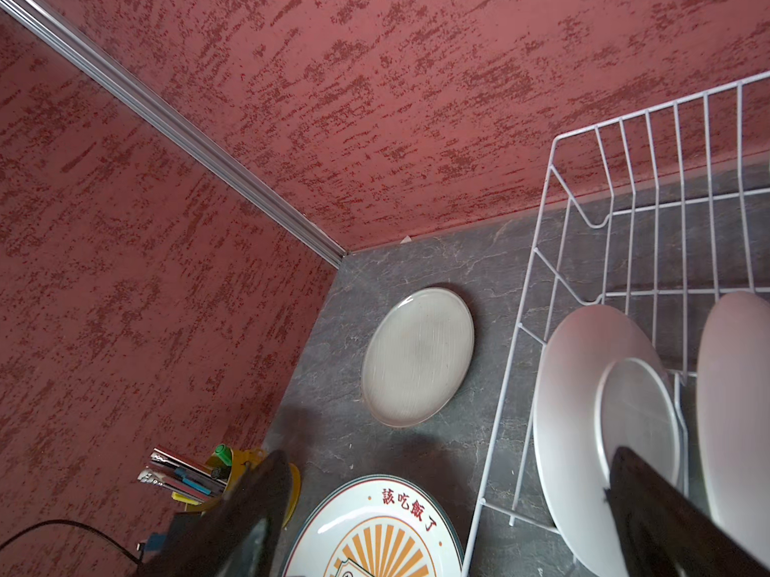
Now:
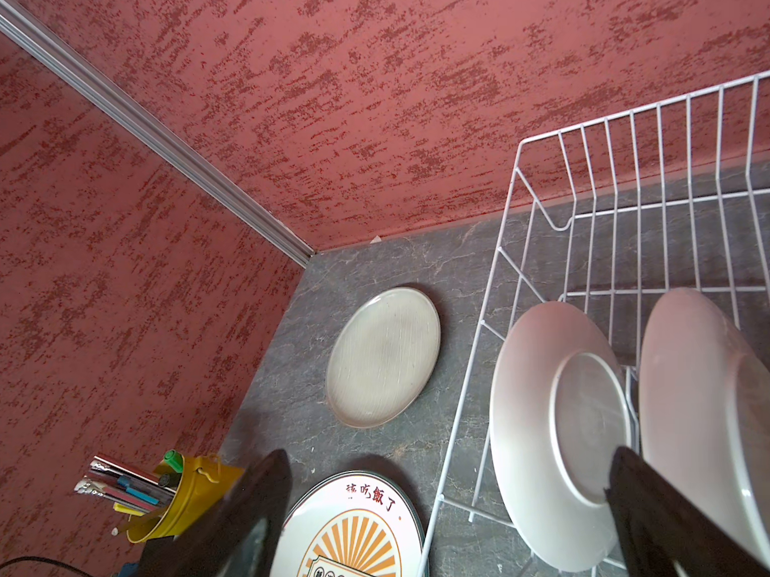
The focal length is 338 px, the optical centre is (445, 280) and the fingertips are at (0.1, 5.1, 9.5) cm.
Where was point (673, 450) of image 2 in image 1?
[733, 461]
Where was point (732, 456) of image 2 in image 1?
out of view
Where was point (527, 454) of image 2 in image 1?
[571, 459]
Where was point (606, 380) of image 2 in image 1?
[653, 387]
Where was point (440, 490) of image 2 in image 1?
[481, 491]
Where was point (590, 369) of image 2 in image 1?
[635, 375]
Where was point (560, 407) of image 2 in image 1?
[605, 414]
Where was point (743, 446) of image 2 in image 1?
out of view
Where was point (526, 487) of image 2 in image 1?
[572, 494]
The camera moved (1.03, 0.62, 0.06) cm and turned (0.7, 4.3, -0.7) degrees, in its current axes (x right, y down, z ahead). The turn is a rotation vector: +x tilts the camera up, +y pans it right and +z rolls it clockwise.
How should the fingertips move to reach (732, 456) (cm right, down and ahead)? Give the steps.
Same point in image 1: out of view, so can't triangulate
Depth by eye: about 16.2 cm
Right of the camera: about 13.8 cm
Down from the camera: about 7.9 cm
From the fingertips = (right, down, depth) - fingertips = (13.8, 7.9, 16.2) - (0.1, 5.1, 9.5) = (13.7, 2.8, 6.7) cm
If I closed now, would that point be between the fingertips? no
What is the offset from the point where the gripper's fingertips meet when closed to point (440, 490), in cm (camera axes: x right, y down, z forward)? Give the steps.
Same point in image 1: (481, 491)
Lens distortion: small
Without the rotation = (481, 491) rotated by (-0.7, -4.3, 0.7) degrees = (453, 496)
Parallax in x = 453 - 440 = 13 px
Pixels from centre = 453 - 445 = 8 px
Depth = (focal length * move right - pixels from centre * move ahead) / parallax = (338 * 1.03 - 8 * 0.06) / 13 = (348.14 - 0.48) / 13 = 347.66 / 13 = 26.7 cm
Right of the camera: about -0.4 cm
Down from the camera: about 15.5 cm
From the fingertips = (right, down, depth) - fingertips = (-0.4, 15.5, 26.7) - (0.1, 5.1, 9.5) = (-0.5, 10.4, 17.2) cm
If I closed now, would that point be between the fingertips? no
